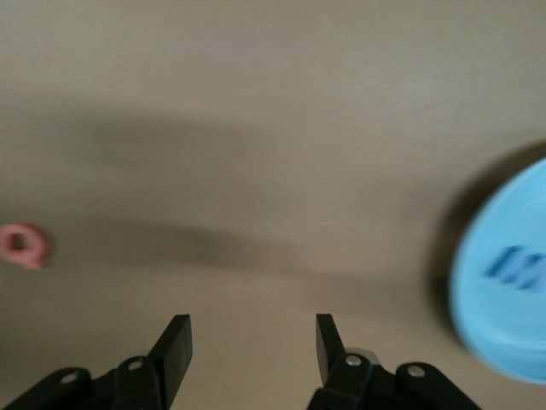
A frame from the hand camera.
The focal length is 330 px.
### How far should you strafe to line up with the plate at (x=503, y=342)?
Right: 0.199 m

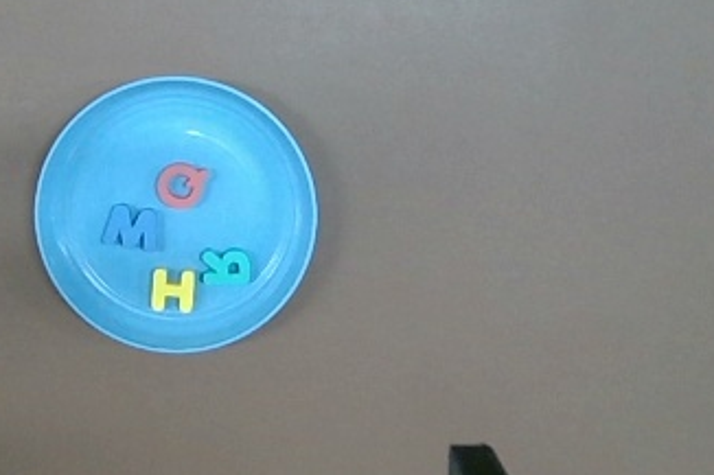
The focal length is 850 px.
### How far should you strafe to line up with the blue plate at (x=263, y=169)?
Right: 0.020 m

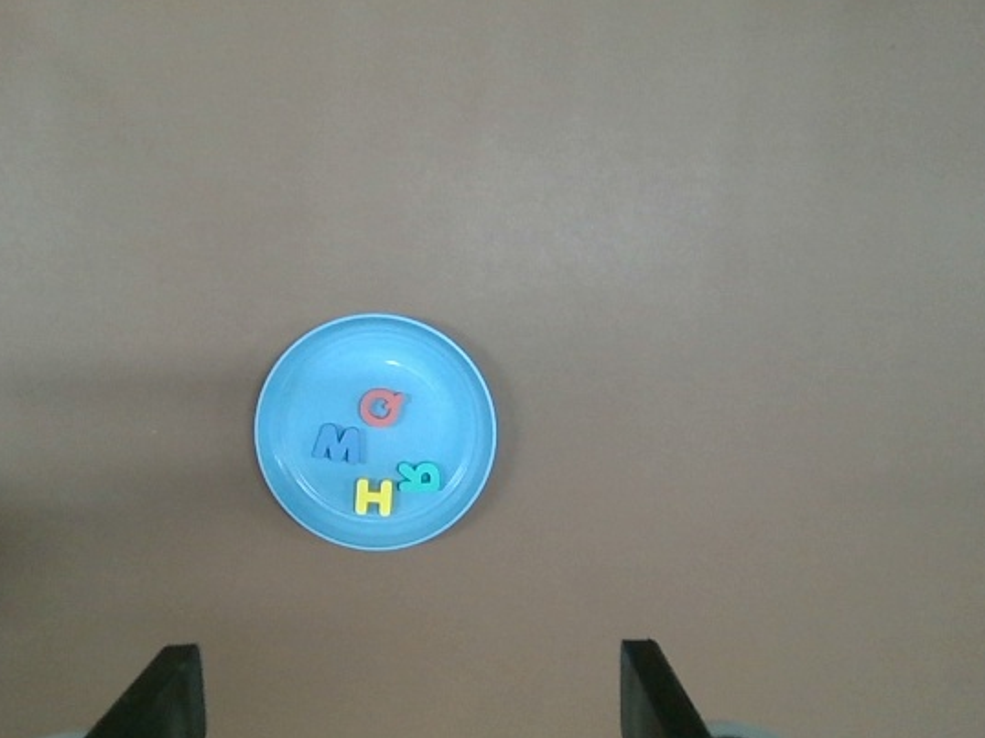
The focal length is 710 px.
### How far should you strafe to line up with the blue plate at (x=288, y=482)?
Left: 0.129 m

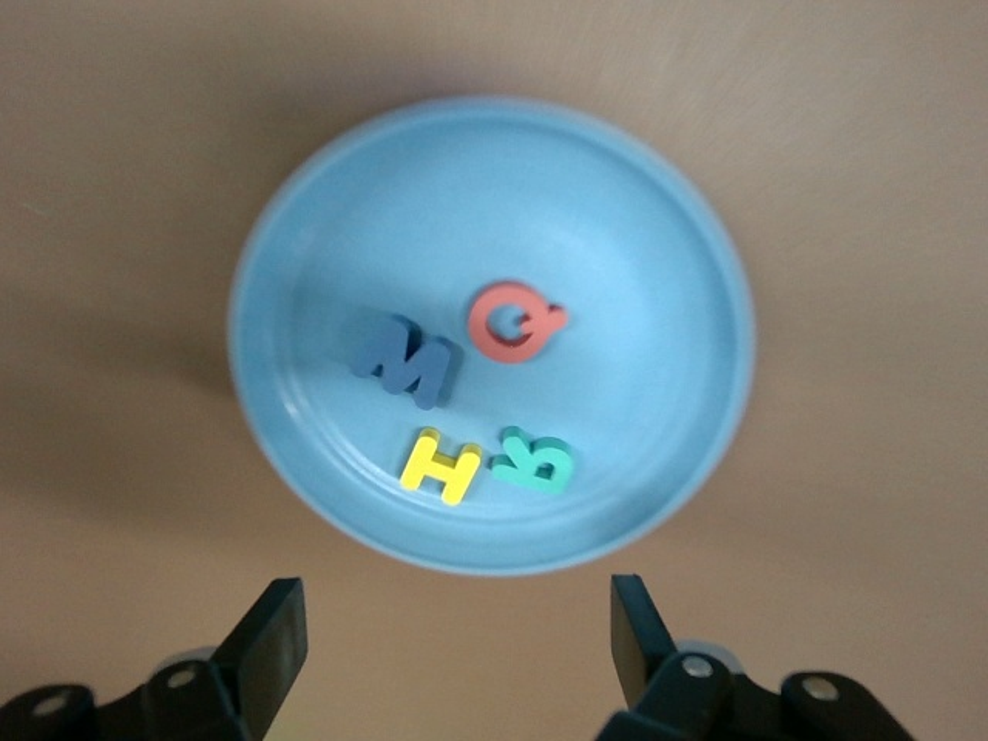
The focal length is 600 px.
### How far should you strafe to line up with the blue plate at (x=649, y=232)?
Right: 0.066 m

